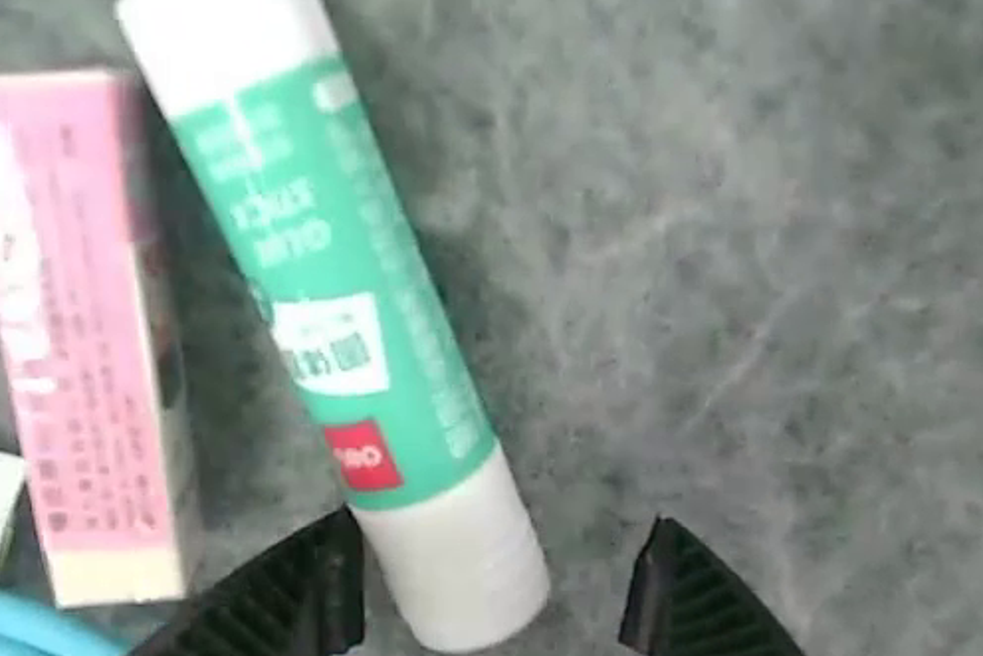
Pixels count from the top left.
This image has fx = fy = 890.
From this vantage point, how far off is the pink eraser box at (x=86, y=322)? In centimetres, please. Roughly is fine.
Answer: 9
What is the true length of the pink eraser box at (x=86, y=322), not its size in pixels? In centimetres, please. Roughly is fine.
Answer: 6
